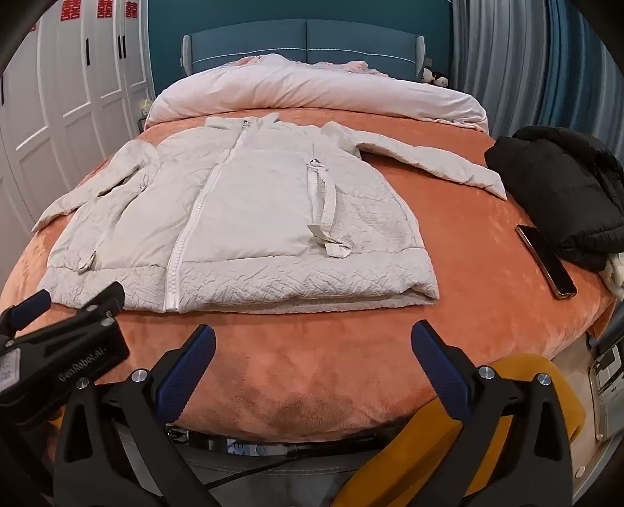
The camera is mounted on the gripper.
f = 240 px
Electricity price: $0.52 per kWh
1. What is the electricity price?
The electricity price is $0.52 per kWh.
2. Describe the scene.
A cream zip-up jacket is spread out on a bed with an orange cover, with a white and pink quilt folded near the blue headboard. A phone and a dark puffy garment lie on the right side of the bed. White wardrobe doors stand on the left, blue-grey curtains hang on the right, and black robot gripper parts are in the foreground.
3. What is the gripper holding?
The gripper isn't holding anything.
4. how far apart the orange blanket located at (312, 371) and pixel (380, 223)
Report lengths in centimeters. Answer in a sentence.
A string stretched from the orange blanket located at (312, 371) to pixel (380, 223) would measure 16.2 centimeters.
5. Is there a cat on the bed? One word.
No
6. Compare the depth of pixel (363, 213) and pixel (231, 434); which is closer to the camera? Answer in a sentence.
Of pixel (363, 213) and pixel (231, 434), the shallower in depth is pixel (231, 434).
